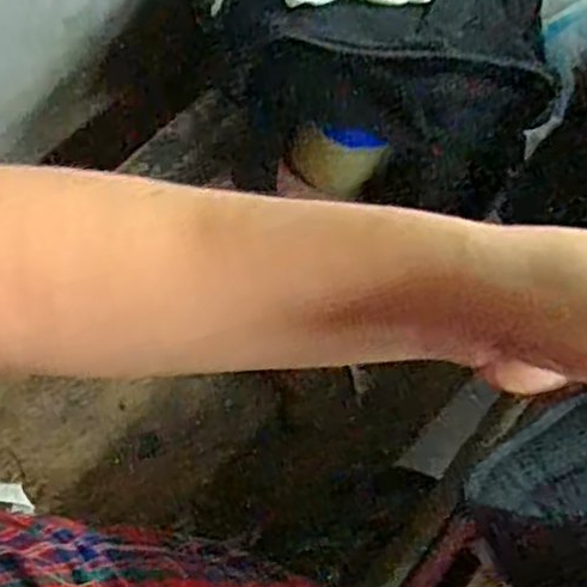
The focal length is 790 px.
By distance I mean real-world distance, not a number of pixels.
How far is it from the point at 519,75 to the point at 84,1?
34.5cm

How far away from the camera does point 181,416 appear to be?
613 mm

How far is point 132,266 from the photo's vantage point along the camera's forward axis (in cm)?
28.0

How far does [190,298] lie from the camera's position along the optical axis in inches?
11.23

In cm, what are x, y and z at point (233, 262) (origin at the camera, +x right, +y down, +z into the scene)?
(-2.2, -1.0, 27.8)

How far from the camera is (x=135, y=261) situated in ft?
0.918

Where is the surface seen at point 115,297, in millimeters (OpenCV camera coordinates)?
(-66, 2, 284)

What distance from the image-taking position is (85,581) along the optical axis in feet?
1.491

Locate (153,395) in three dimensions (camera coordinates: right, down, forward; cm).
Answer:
(-11.4, 8.2, 61.7)

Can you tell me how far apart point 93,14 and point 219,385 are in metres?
0.332

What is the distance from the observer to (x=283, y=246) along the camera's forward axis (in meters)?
0.274

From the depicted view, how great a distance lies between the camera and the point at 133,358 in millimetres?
299

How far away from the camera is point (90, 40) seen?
27.36 inches

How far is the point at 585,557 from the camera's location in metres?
0.240
